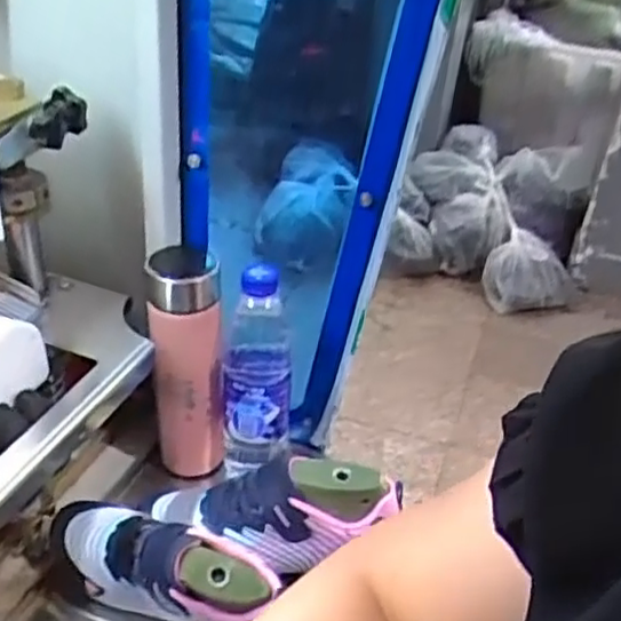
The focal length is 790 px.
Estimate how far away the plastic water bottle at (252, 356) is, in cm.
72.6
